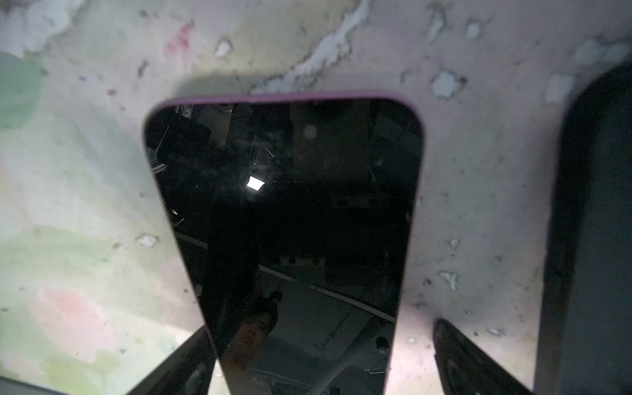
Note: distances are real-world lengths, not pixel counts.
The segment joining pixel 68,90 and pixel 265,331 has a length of 9.8 cm.
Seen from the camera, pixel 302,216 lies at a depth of 7.4 cm.
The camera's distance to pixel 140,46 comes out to 5.6 cm.
